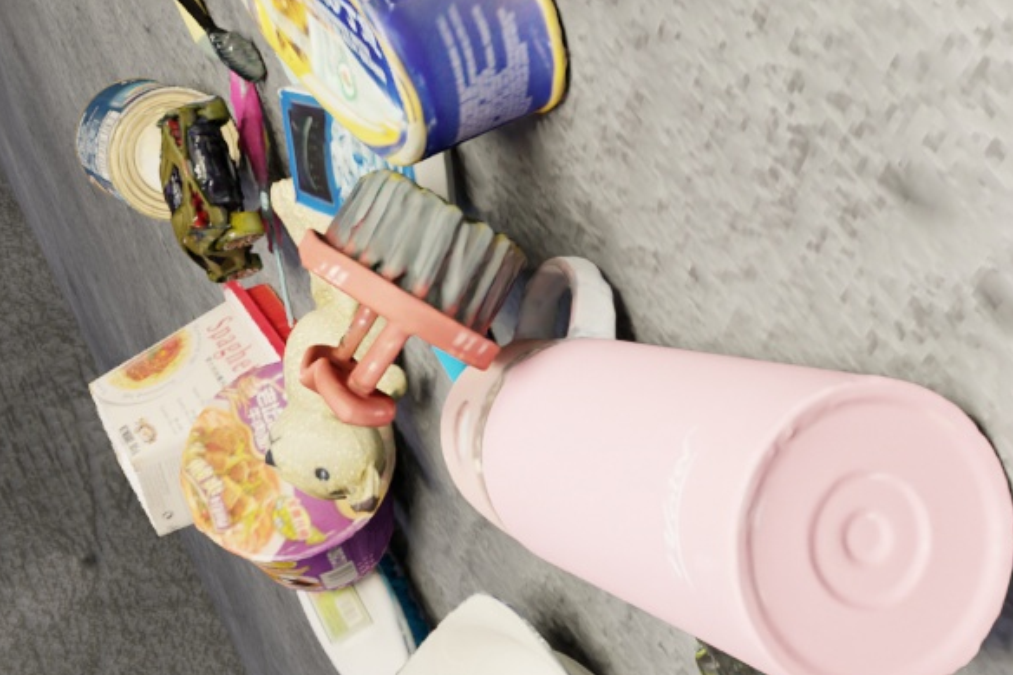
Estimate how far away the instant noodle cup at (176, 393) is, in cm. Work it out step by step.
Edges: (118, 465), (279, 355)
True size parallel to the image plane: about 11.7 cm
Size in pixels = sqrt((279 - 118)^2 + (465 - 355)^2) = 195 px
Focal length: about 1590 px
Depth = focal length * true size / size in pixels = 1590 * 11.7 / 195 = 95.4 cm
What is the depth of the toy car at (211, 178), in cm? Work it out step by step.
Edges: (179, 106), (236, 280)
True size parallel to the image plane: about 8.9 cm
Size in pixels = sqrt((236 - 179)^2 + (280 - 106)^2) = 183 px
Depth = focal length * true size / size in pixels = 1590 * 8.9 / 183 = 77.3 cm
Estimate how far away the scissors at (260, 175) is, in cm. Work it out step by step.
Edges: (229, 72), (288, 330)
True size parallel to the image plane: about 13.2 cm
Size in pixels = sqrt((288 - 229)^2 + (330 - 72)^2) = 265 px
Depth = focal length * true size / size in pixels = 1590 * 13.2 / 265 = 79.2 cm
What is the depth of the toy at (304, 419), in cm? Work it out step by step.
Edges: (291, 182), (287, 483)
True size parallel to the image plane: about 13.7 cm
Size in pixels = sqrt((291 - 287)^2 + (483 - 182)^2) = 301 px
Depth = focal length * true size / size in pixels = 1590 * 13.7 / 301 = 72.4 cm
